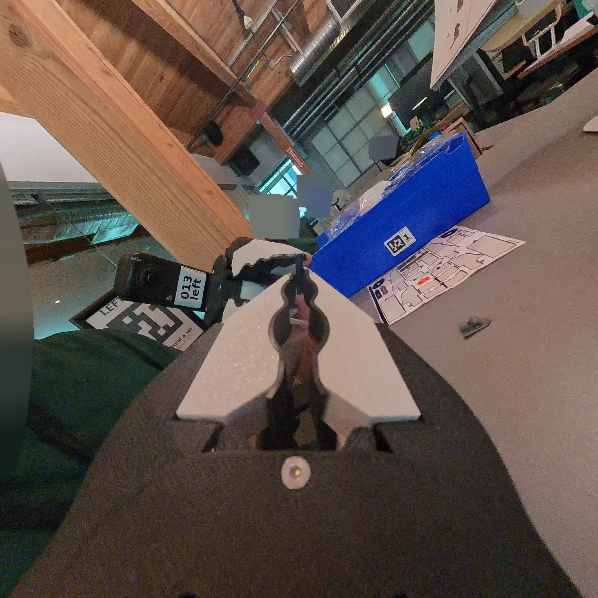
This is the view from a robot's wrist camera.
Need to know if the point at (572,207) is further from the camera than the point at (569,532).
A) Yes
B) No
-> A
Need to know if the point at (461,312) is further from the camera than the point at (427,173).
A) No
B) Yes
-> A
Need to know if the point at (69,299) is further from the camera than the point at (361,264).
A) No
B) Yes
-> B
Less than 7000 millimetres from the camera: is that where the point at (344,48) is?
A) Yes
B) No
-> A
